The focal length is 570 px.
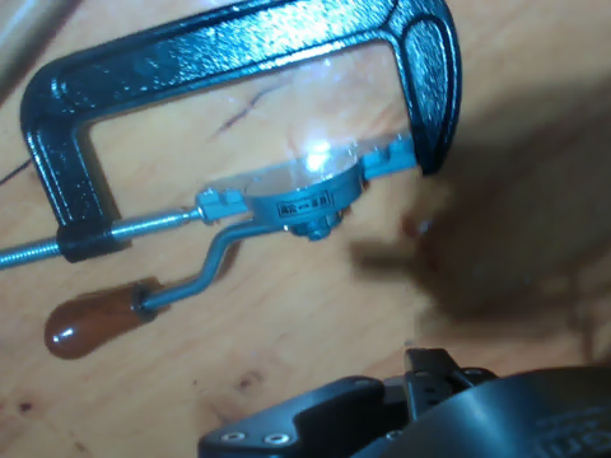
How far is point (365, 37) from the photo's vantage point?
37.0 centimetres

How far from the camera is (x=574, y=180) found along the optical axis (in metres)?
0.402

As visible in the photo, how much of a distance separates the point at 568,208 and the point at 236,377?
11.15 inches

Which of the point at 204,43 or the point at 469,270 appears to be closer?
the point at 204,43

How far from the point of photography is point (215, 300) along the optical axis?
0.443 meters

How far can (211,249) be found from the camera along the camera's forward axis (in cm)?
38.5

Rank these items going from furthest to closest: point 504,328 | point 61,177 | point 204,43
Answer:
point 504,328 → point 61,177 → point 204,43

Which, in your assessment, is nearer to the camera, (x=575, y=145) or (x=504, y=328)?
(x=575, y=145)

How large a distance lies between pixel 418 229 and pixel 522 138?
0.315 feet

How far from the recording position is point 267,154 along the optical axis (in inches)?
16.08

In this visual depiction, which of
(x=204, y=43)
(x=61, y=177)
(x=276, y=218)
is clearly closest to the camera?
(x=276, y=218)

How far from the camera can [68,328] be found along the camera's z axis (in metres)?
0.407

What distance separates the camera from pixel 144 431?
0.482 m

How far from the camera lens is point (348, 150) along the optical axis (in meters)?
0.390

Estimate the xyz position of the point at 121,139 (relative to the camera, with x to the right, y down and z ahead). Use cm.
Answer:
(-12.9, -6.3, 41.1)

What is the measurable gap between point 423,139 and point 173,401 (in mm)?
287

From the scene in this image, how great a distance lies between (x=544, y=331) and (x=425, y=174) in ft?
0.534

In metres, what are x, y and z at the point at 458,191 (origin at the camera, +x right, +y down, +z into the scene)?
(0.110, -0.027, 0.408)

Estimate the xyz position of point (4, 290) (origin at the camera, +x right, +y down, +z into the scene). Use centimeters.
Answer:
(-22.8, 4.7, 44.9)

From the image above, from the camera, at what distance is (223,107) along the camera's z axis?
1.316 feet

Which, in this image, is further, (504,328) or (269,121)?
(504,328)

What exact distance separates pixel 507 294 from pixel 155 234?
0.266 metres

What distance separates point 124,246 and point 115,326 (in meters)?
0.058
